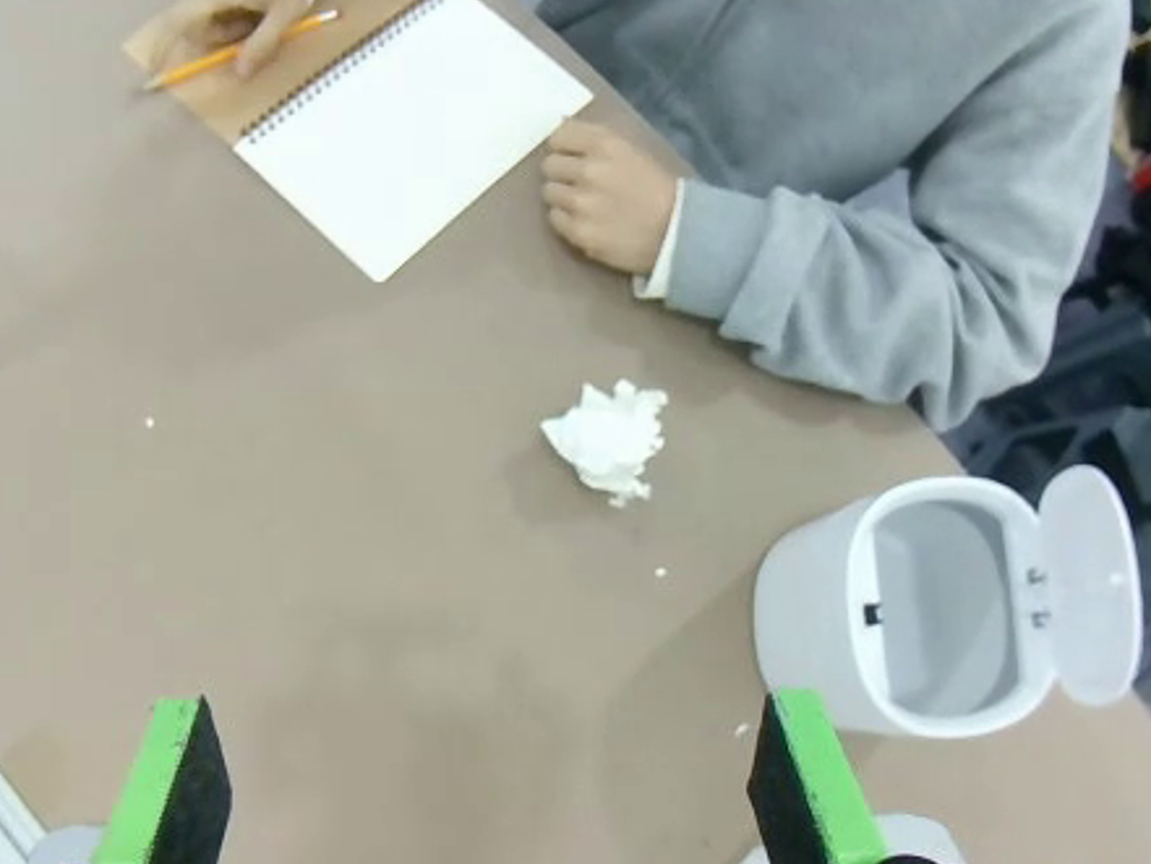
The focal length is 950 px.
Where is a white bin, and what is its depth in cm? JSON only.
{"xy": [912, 614], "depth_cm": 57.7}
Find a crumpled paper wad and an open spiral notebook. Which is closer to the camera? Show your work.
Crumpled paper wad: at (609, 439), depth ≈ 54.0 cm
Open spiral notebook: at (411, 126), depth ≈ 60.6 cm
Depths: 54.0 < 60.6
Answer: crumpled paper wad
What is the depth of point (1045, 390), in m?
1.497
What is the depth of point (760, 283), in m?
0.554
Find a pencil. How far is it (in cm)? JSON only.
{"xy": [191, 71], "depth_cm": 58.6}
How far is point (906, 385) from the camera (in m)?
0.589
